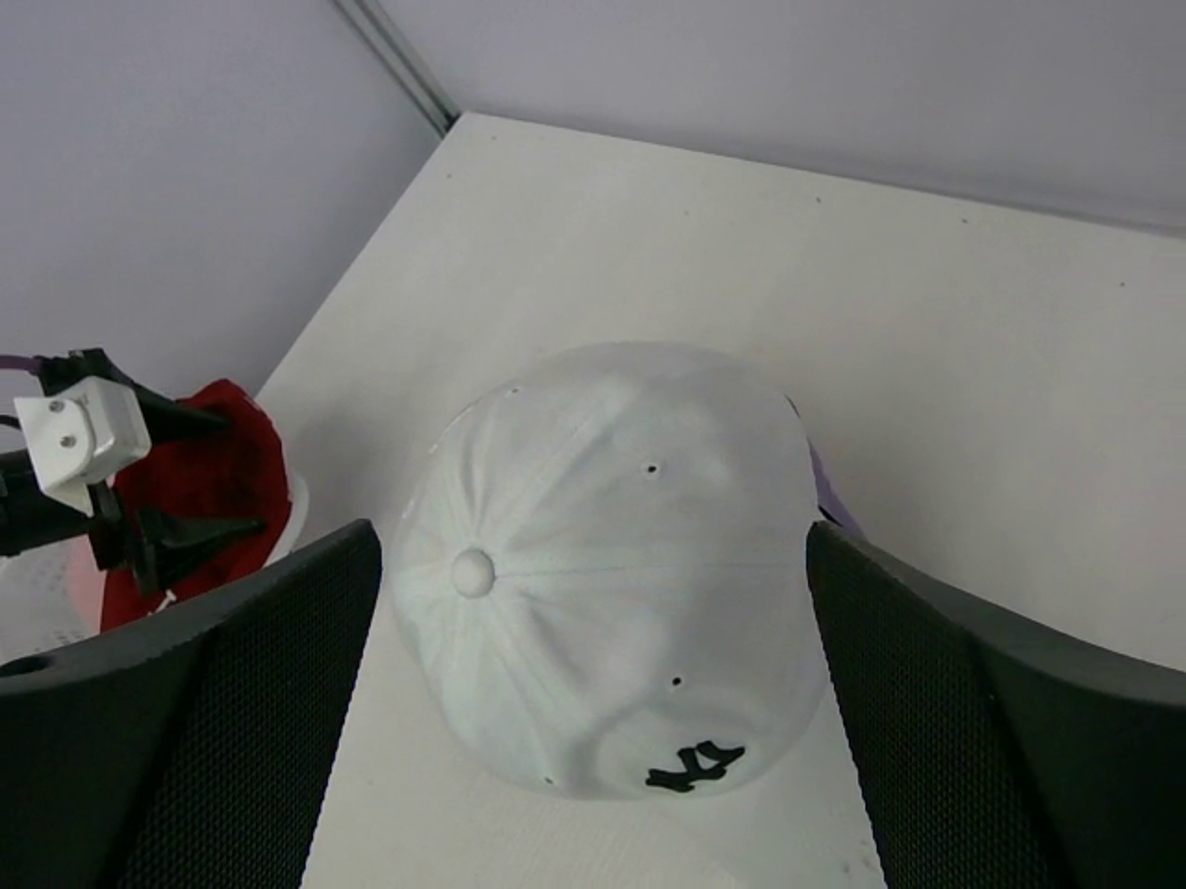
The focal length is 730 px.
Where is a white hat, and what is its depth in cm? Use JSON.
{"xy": [599, 556], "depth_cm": 24.0}
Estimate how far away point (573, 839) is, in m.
0.440
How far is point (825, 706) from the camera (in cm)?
40.9
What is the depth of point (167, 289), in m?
0.728
